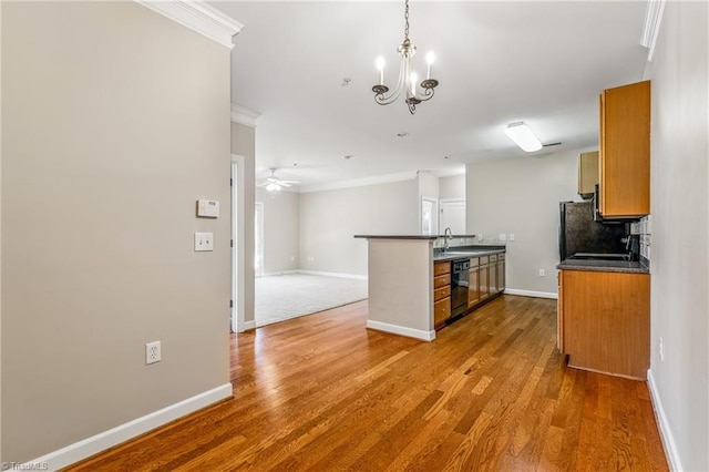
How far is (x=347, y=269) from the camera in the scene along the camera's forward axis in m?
8.55

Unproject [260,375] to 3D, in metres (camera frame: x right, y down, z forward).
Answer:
(-0.73, 1.08, 2.56)

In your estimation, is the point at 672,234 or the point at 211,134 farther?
the point at 211,134

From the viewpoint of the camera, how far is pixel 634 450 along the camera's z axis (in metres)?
1.65

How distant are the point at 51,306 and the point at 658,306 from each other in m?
3.29

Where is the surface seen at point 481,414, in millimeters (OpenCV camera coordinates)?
(766, 1080, 1985)

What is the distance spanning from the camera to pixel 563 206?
4.67 meters

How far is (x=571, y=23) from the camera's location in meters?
2.17

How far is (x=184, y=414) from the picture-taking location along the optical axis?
196 centimetres

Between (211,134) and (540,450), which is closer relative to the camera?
(540,450)

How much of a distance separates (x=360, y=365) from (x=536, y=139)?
154 inches

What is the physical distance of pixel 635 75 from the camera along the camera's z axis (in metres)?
2.90

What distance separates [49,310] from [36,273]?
18 centimetres

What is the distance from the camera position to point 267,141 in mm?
4918

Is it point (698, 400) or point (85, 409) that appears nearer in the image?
point (698, 400)

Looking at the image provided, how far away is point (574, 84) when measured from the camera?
3049 millimetres

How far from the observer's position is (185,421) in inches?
75.5

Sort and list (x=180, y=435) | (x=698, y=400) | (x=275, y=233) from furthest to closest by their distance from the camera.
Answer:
(x=275, y=233)
(x=180, y=435)
(x=698, y=400)

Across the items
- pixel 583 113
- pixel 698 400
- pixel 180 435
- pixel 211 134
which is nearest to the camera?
pixel 698 400

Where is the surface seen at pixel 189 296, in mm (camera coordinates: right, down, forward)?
(-1011, 371, 2021)

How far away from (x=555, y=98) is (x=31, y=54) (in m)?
4.00

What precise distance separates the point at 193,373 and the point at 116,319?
578 mm

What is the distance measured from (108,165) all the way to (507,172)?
19.2ft
